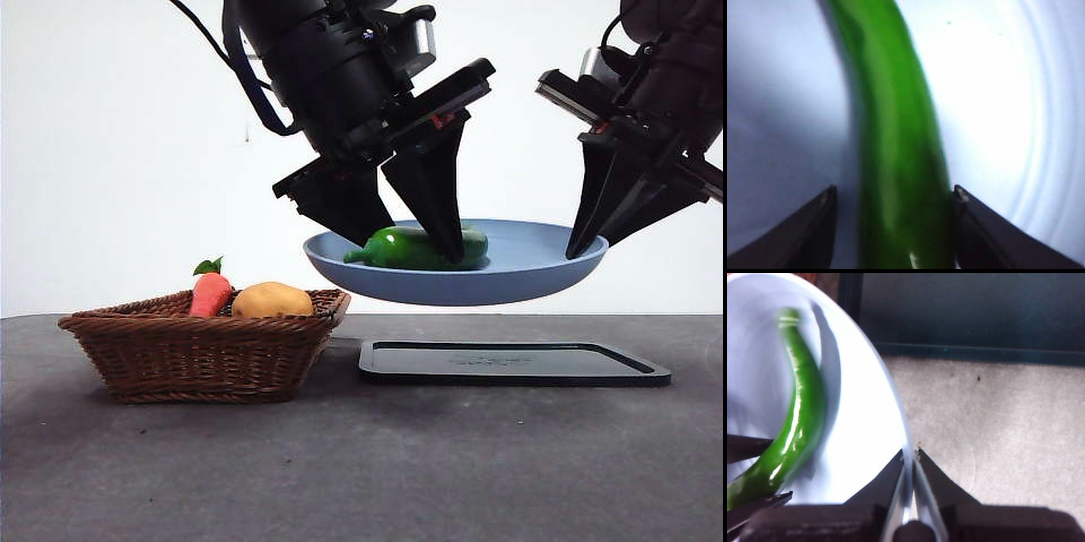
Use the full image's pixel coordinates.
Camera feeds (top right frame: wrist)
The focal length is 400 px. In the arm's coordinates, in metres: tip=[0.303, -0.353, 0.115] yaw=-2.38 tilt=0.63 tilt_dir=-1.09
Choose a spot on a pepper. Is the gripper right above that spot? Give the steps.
Pepper: at (893, 127)
Going straight down, the gripper lands at: (894, 199)
Error right in the picture: about -0.001 m
Error up in the picture: about 0.024 m
Picture right, in the arm's axes = (cos(yaw), sin(yaw)) = (cos(-2.38), sin(-2.38)) = (-0.724, -0.690)
Picture up, in the arm's axes = (-sin(yaw), cos(yaw)) = (0.690, -0.724)
Move = error right * picture right + error up * picture up = -0.001 * (-0.724, -0.690) + 0.024 * (0.690, -0.724) = (0.017, -0.017) m
New position = tip + move = (0.303, -0.353) + (0.017, -0.017) = (0.320, -0.370) m
Distance to move = sqrt(0.017^2 + (-0.017)^2) = 0.024 m
Lined up (within 0.02 m)? 0.024 >= 0.02, so no
